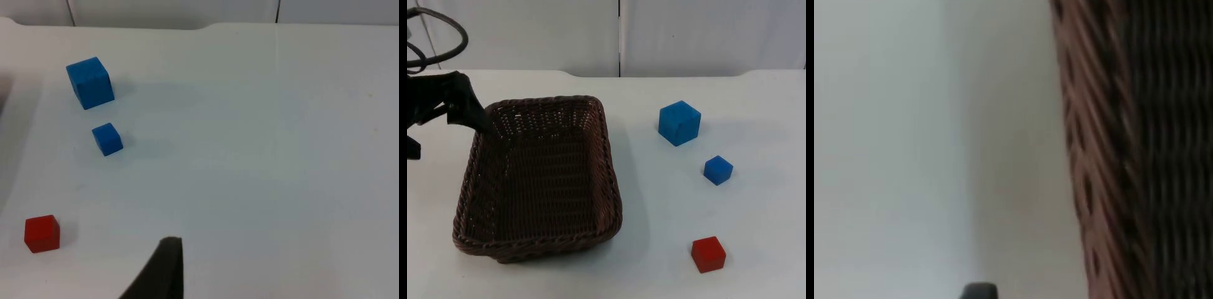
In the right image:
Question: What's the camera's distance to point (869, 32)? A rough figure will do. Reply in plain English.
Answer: Estimated at 230 mm.

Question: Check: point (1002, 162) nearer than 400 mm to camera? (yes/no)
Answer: Yes

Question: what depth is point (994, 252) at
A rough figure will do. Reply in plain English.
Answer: It's 236 mm away.

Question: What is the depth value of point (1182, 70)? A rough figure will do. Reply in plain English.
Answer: Close to 262 mm.

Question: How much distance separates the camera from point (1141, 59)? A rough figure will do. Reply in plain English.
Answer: It's about 255 mm away.

